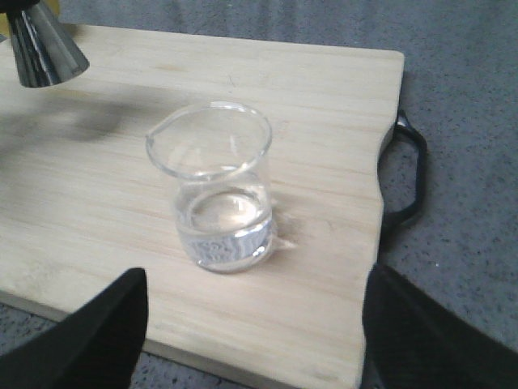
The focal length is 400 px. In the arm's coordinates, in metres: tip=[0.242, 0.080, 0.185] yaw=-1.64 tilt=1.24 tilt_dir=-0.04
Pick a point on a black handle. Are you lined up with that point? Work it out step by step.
Black handle: pixel (392, 219)
Going straight down, the gripper lands at: (277, 366)
Offset right in the picture ≈ 0.063 m
Offset up in the picture ≈ 0.074 m
Picture right, in the arm's axes = (cos(yaw), sin(yaw)) = (cos(-1.64), sin(-1.64)) = (-0.069, -0.998)
Picture up, in the arm's axes = (-sin(yaw), cos(yaw)) = (0.998, -0.069)
Move = offset right × picture right + offset up × picture up = 0.063 × (-0.069, -0.998) + 0.074 × (0.998, -0.069) = (0.070, -0.068) m
Goal = tip + move = (0.242, 0.080) + (0.070, -0.068) = (0.312, 0.012) m
Distance to move = √(0.070² + (-0.068)²) = 0.098 m
Lined up (within 0.02 m)? 0.098 ≥ 0.02, so no
